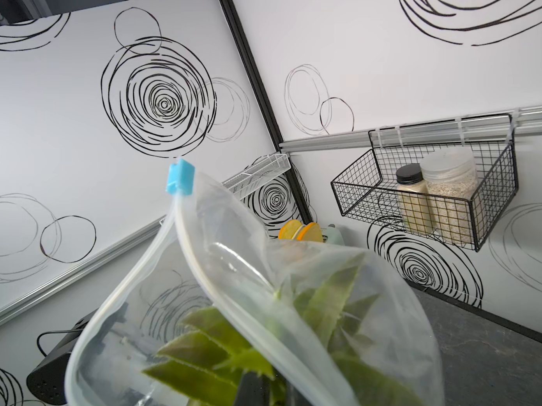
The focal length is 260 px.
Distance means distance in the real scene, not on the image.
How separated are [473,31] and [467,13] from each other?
0.087 ft

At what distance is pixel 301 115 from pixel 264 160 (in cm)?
20.4

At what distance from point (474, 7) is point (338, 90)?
1.004ft

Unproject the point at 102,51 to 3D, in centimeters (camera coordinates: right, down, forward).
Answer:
(-44.4, -37.4, 68.6)

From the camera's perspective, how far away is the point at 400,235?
728 mm

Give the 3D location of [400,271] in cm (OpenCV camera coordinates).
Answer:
(39.5, 19.3, 79.2)

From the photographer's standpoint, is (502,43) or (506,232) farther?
(506,232)

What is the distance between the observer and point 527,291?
20.33 inches

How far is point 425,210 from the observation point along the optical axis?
1.320 feet

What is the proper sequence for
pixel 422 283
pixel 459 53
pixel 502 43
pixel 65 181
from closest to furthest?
pixel 502 43 < pixel 459 53 < pixel 65 181 < pixel 422 283

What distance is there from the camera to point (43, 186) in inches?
26.20

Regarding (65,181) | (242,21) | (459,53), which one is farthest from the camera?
(242,21)

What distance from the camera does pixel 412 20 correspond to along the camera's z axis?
1.450 feet

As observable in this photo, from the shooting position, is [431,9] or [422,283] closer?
[431,9]

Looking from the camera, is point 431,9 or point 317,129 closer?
point 431,9

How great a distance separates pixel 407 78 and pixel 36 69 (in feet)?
2.766

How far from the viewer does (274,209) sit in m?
1.008

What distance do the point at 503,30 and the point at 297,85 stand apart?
0.480 metres

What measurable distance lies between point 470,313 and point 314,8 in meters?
0.748

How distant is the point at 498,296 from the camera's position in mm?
569

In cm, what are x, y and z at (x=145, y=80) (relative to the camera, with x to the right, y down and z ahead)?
(-35.8, -32.7, 74.1)

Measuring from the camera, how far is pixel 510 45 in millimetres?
359

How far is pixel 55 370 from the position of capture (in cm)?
34.8
